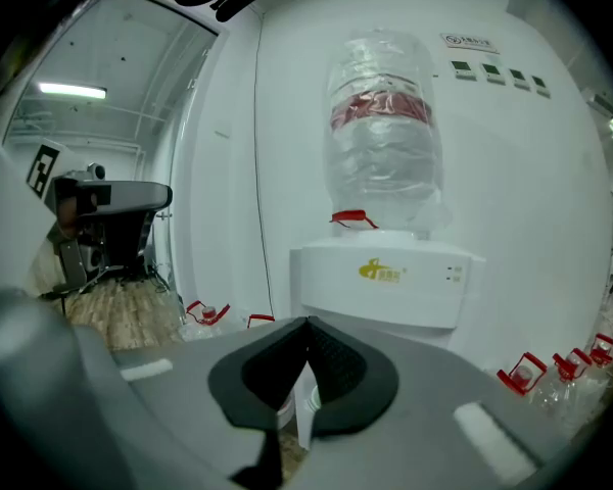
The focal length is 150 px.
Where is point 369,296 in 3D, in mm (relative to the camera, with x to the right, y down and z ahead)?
(87, 73, 201)

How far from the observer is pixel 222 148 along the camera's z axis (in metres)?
0.732

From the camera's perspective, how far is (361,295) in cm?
20.7

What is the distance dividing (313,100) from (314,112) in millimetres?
71

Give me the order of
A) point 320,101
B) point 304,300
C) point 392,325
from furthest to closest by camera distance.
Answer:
point 320,101 > point 304,300 > point 392,325

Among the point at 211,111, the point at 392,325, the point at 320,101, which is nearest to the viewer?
the point at 392,325

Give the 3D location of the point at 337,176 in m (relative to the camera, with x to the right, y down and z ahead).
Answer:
(0.064, -0.142, 0.296)

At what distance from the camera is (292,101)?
1.761 ft

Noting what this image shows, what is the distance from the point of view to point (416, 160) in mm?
200

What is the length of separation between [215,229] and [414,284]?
2.901 feet

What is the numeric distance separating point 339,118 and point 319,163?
0.913ft

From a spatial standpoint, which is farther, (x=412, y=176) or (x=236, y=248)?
(x=236, y=248)

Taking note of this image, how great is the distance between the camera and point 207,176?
70.0cm

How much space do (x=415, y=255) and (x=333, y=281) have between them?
0.389 feet

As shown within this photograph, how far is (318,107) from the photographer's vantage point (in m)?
0.488

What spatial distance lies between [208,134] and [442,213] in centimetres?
105.3

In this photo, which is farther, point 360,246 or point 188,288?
point 188,288

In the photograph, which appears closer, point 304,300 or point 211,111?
point 304,300

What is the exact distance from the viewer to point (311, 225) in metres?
0.549

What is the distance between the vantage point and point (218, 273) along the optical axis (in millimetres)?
796

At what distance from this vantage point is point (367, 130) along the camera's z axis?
211mm

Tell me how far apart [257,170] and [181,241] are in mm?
507

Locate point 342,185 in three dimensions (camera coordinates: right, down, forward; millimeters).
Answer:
(73, -121, 293)
